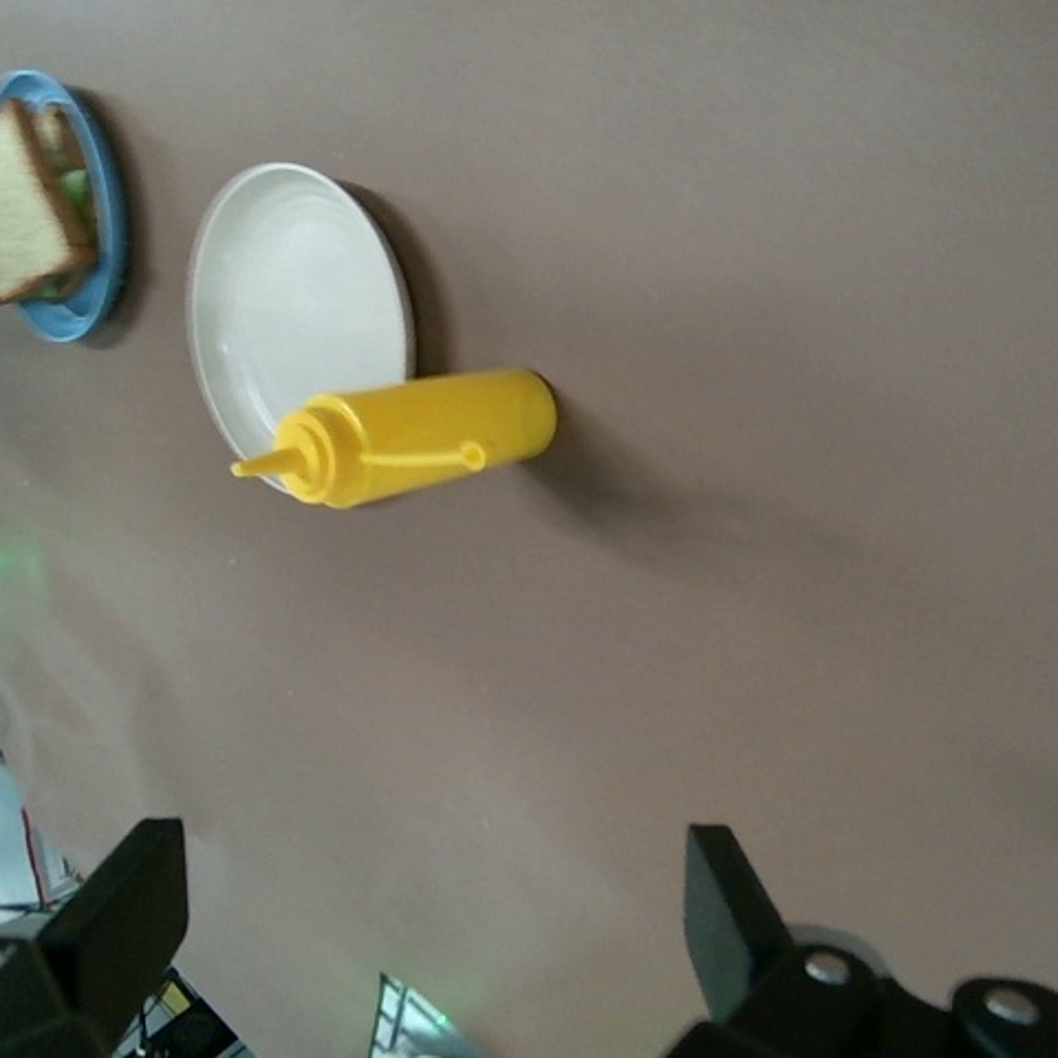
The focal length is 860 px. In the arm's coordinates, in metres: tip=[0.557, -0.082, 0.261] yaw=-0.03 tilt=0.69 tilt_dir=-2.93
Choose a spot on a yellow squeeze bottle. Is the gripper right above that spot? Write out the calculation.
Yellow squeeze bottle: pixel (349, 450)
Going straight down, the gripper lands at: (852, 540)
Error right in the image ~ -0.152 m
Error up in the image ~ 0.043 m
Image right, in the arm's axes = (cos(yaw), sin(yaw)) = (cos(-0.03), sin(-0.03)) = (1.000, -0.030)
Image up, in the arm's axes = (-sin(yaw), cos(yaw)) = (0.030, 1.000)
Move = error right * image right + error up * image up = -0.152 * (1.000, -0.030) + 0.043 * (0.030, 1.000) = (-0.151, 0.048) m
New position = tip + move = (0.557, -0.082) + (-0.151, 0.048) = (0.406, -0.034) m
Length of the move = sqrt((-0.151)**2 + 0.048**2) = 0.158 m
Lined up (within 0.02 m)? 0.158 >= 0.02, so no
